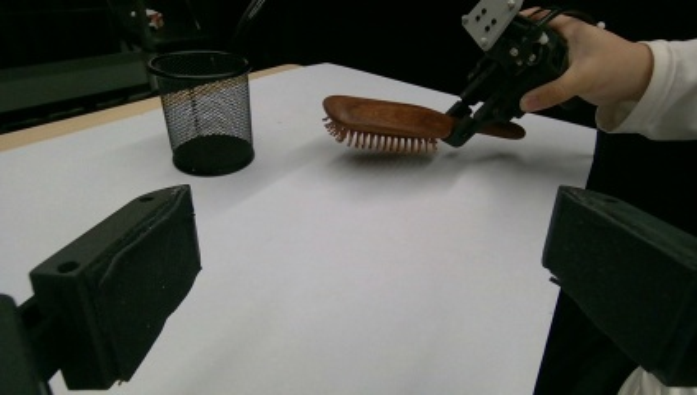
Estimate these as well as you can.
distance camera the surface at x=207, y=353
Round it. Answer: 20 centimeters from the camera.
is the hairbrush at x=382, y=122 closer than 20 centimeters to the camera
Return a boolean. Answer: False
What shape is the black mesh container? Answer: It is a round, open-topped cup shape.
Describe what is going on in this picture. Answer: A person's hand works a black gripper holding a wooden hairbrush over a white tabletop, with a black mesh cup nearby and two dark gripper jaws in the foreground.
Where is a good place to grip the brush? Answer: By its handle, away from the bristles.
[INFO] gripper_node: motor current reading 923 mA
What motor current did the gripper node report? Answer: The gripper node reported a motor current of 923 mA.
